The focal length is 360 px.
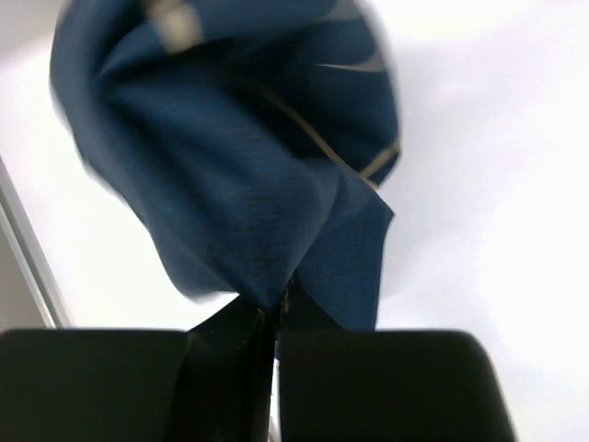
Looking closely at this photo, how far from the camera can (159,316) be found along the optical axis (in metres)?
0.35

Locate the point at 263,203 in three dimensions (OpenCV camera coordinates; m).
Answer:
(-0.009, -0.006, 0.103)

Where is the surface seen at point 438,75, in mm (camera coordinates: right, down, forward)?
(123, -127, 307)

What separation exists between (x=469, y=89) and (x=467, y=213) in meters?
0.10

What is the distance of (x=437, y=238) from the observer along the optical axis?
12.64 inches

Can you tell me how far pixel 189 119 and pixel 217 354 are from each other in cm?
8.7

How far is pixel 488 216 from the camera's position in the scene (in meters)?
0.32

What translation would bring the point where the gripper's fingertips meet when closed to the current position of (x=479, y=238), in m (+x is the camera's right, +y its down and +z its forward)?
(0.170, -0.005, 0.168)

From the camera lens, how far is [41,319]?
39.1 centimetres

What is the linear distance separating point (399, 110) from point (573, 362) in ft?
0.90

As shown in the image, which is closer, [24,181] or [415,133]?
[415,133]

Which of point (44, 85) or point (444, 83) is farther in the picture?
point (44, 85)

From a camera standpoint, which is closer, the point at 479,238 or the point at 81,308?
the point at 479,238

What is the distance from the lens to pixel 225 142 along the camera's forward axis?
4.30 inches

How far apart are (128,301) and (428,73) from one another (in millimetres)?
350

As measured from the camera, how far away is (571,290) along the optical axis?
0.31 meters

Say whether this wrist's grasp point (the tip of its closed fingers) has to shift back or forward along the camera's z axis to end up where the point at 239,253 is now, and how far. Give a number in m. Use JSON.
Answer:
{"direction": "back", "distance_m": 0.050}

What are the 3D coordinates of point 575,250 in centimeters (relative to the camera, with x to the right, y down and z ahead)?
(24.4, 2.2, 31.0)

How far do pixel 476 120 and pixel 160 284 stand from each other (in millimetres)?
325

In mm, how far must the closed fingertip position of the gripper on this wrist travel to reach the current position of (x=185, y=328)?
243

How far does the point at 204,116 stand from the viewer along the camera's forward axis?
0.366 ft

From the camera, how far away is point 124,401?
1.19 inches

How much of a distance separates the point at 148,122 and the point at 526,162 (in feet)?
1.03

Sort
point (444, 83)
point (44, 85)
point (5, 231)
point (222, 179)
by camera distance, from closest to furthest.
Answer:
point (222, 179), point (444, 83), point (44, 85), point (5, 231)

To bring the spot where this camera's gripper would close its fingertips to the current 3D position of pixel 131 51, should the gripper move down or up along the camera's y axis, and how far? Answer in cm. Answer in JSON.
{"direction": "up", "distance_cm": 7.2}

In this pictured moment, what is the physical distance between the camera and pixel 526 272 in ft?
1.04

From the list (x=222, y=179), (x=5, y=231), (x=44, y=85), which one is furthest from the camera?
(x=5, y=231)
